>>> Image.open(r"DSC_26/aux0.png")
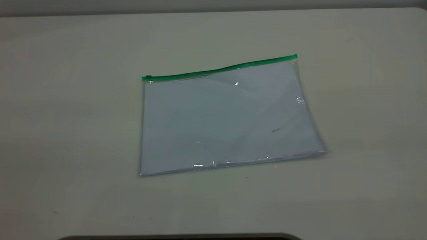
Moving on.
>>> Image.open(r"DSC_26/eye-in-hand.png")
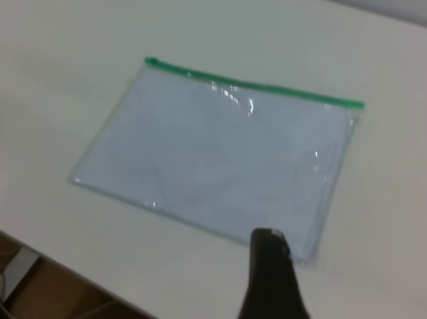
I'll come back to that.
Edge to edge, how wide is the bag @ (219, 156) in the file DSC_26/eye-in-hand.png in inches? I'd say 12.1 inches.
